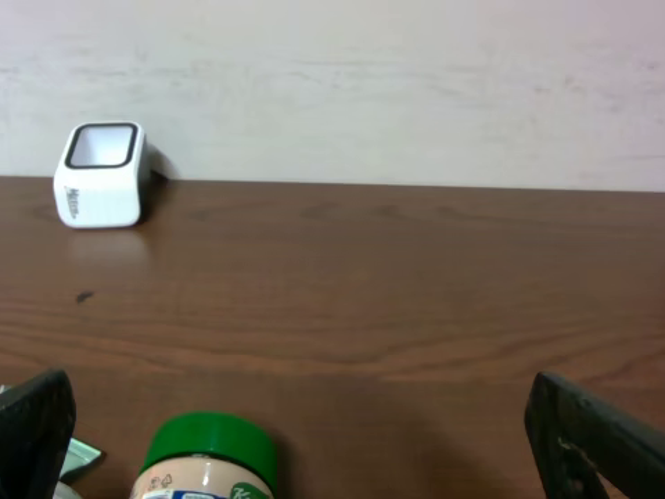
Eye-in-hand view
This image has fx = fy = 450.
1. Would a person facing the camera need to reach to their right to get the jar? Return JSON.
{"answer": "yes"}
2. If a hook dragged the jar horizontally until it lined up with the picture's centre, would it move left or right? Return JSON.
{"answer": "right"}
